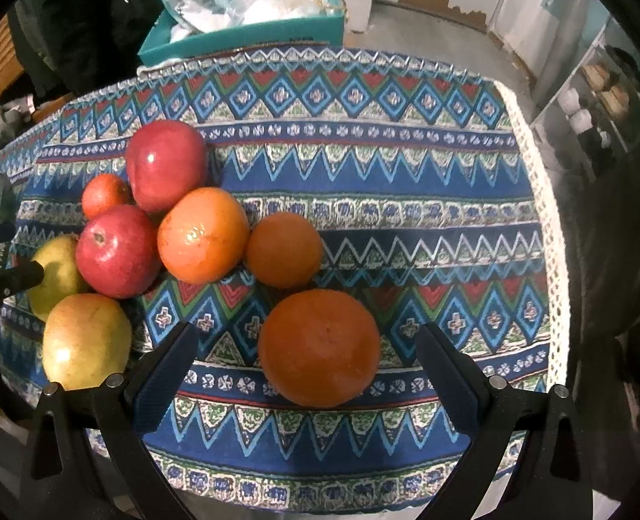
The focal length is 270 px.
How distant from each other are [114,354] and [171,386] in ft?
0.31

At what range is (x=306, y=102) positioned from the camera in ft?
0.70

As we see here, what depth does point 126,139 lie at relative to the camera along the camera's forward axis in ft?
0.67

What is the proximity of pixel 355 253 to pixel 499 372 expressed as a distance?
147 millimetres

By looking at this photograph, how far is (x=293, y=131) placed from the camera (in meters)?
0.21

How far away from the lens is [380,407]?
156mm

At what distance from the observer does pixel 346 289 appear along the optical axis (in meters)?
0.18

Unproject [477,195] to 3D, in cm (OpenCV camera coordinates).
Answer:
(13.4, -5.3, 19.2)

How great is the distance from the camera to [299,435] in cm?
14.5

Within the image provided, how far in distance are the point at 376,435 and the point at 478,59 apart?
132.1 centimetres

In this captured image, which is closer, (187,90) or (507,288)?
(507,288)

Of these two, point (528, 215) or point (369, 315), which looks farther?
point (528, 215)

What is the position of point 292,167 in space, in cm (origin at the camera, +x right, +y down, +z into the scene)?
(-2.2, -7.5, 20.6)

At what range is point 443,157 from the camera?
7.99 inches

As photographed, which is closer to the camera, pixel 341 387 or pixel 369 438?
pixel 341 387

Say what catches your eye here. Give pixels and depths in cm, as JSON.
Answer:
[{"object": "patterned tablecloth", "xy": [405, 180], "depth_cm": 20.1}, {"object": "large orange", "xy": [319, 348], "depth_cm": 11.8}]

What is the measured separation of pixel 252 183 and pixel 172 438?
20.5 centimetres

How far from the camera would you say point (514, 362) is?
0.505 ft
